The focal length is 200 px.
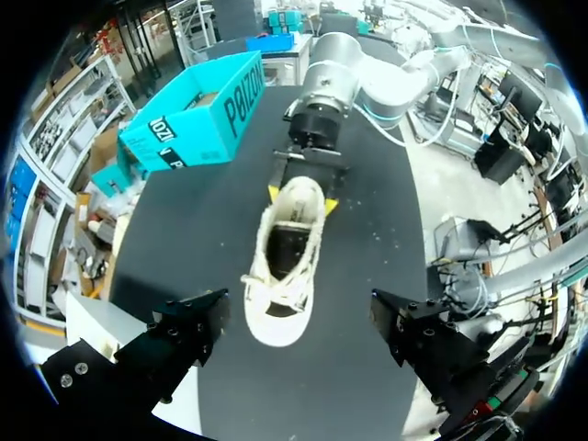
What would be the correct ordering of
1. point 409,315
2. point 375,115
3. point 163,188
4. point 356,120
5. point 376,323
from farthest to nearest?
point 356,120, point 163,188, point 375,115, point 376,323, point 409,315

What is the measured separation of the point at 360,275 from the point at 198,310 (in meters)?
0.274

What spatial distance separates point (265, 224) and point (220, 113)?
251mm

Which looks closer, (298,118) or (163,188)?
(298,118)

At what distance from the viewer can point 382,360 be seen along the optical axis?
0.778 feet

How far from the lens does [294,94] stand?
532 millimetres

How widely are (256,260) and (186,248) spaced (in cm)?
19.1

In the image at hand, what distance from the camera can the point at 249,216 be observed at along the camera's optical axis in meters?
0.350

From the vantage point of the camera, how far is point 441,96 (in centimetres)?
137.0

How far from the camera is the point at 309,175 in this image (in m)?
0.332

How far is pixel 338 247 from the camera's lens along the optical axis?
31.9 centimetres

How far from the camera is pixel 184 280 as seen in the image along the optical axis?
11.91 inches

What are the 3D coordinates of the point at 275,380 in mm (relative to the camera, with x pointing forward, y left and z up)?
(232, 38, -243)

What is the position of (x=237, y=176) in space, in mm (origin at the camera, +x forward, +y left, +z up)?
(389, 131, 104)

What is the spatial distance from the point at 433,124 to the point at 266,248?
85.75 inches

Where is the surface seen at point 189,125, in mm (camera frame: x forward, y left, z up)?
(297, 213, 195)

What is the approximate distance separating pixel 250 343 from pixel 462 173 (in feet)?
6.717

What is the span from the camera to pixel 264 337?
22.9 centimetres

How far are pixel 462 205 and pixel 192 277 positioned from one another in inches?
69.56

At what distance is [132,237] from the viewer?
13.43 inches

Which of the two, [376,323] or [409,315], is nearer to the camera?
[409,315]

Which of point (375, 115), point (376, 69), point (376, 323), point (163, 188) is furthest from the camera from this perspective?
point (163, 188)
